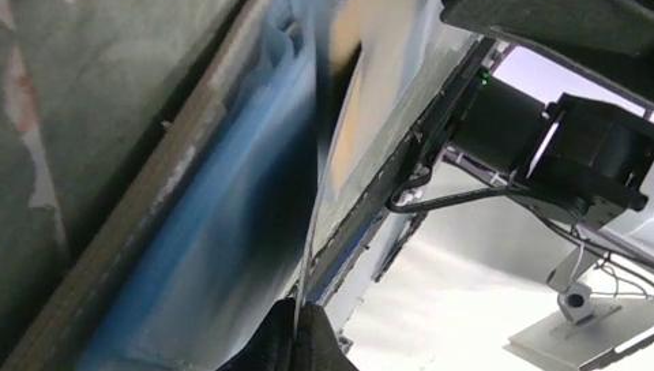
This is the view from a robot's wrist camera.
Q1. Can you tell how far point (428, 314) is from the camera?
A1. roughly 145.8 cm

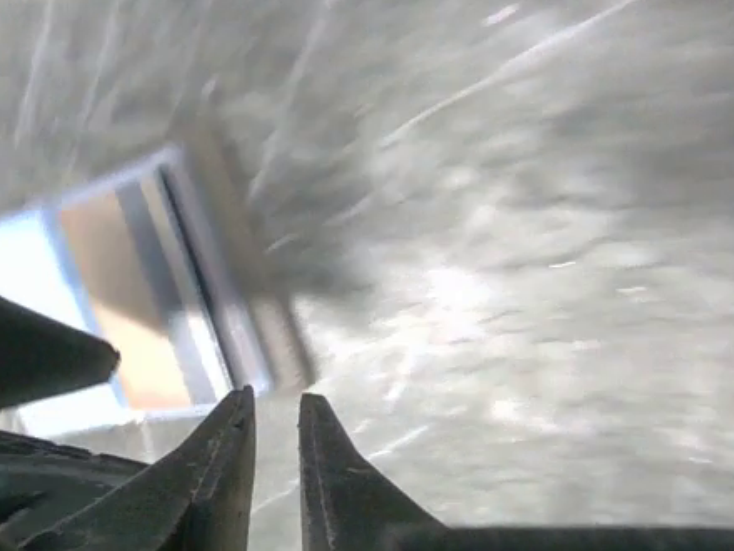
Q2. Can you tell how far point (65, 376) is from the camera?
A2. roughly 23.7 cm

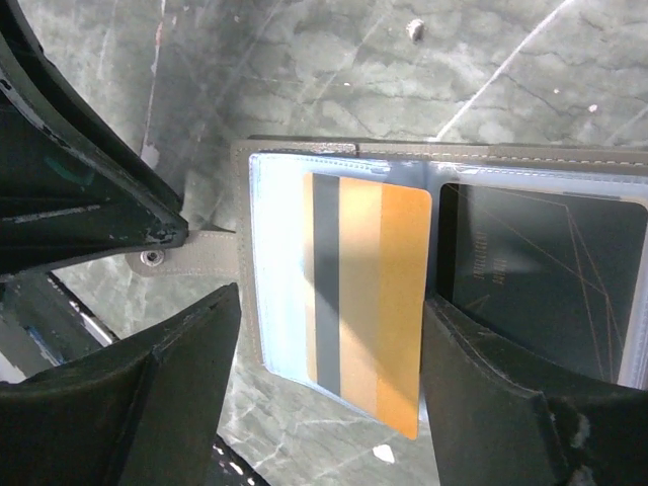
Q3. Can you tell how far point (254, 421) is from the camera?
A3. roughly 22.6 cm

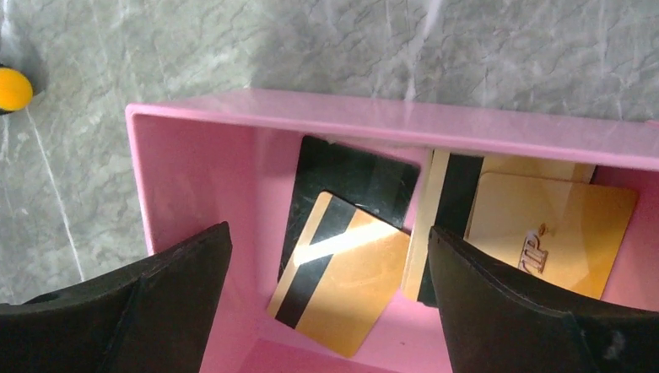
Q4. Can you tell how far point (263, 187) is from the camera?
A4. roughly 18.3 cm

